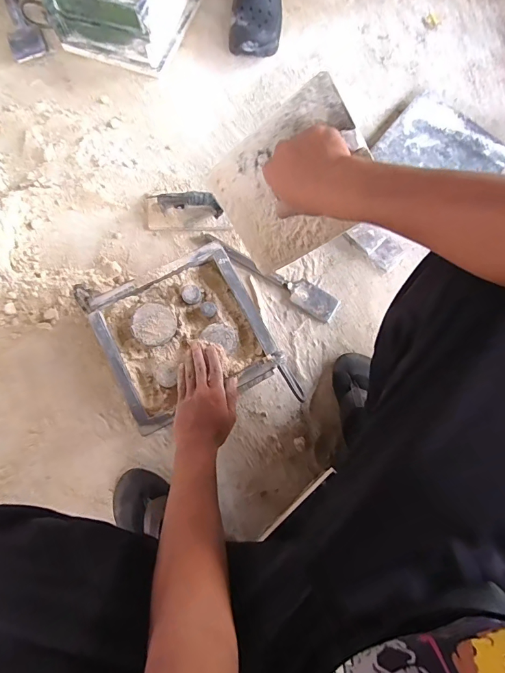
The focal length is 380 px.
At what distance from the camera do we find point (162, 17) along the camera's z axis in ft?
2.58

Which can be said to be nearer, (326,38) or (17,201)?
(17,201)

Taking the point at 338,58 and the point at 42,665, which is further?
the point at 338,58

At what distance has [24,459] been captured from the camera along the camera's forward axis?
0.68 metres

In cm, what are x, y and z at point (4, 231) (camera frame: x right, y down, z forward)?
(-48.6, -20.6, 74.5)

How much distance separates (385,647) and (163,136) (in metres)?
0.90

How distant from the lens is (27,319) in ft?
2.38

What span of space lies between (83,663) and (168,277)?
1.624ft

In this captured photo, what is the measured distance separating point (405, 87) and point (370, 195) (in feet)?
2.38

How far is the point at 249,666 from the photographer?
1.081 ft

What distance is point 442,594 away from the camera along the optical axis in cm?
30.4

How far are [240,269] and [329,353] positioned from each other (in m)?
0.24

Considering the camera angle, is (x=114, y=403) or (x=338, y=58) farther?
(x=338, y=58)

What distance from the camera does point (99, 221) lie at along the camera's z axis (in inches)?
30.65

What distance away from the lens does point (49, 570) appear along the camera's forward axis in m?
0.32

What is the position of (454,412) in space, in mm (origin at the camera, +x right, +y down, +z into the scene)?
(181, 68, 339)

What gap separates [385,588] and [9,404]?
0.68m

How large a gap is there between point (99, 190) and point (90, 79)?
26.7cm

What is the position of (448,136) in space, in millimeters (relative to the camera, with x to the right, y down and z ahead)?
(414, -424, 802)

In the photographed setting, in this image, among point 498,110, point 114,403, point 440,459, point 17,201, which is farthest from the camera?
point 498,110

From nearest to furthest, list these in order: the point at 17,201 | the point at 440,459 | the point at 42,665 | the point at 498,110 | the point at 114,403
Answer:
the point at 42,665, the point at 440,459, the point at 114,403, the point at 17,201, the point at 498,110

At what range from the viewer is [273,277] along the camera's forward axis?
75.2cm

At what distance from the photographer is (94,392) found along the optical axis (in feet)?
2.29
